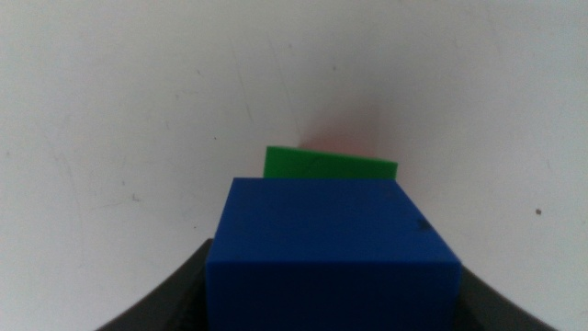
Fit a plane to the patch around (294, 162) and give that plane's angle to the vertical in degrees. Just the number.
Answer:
78
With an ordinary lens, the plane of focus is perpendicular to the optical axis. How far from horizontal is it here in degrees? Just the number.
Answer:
4
